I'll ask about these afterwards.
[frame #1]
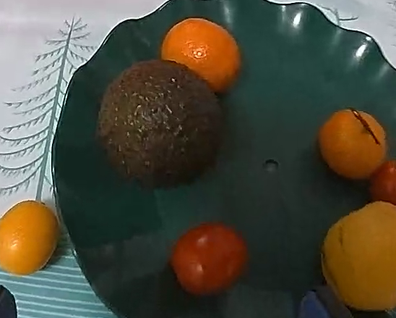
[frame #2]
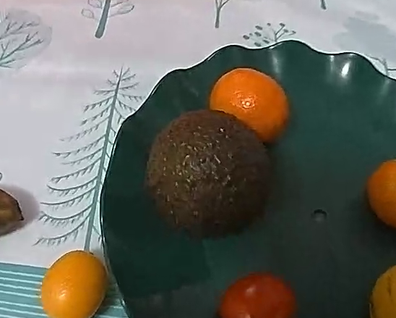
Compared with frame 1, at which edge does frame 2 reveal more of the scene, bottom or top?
Top
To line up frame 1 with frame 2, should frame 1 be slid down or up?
Down
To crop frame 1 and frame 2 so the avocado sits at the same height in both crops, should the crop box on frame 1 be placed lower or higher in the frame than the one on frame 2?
Higher
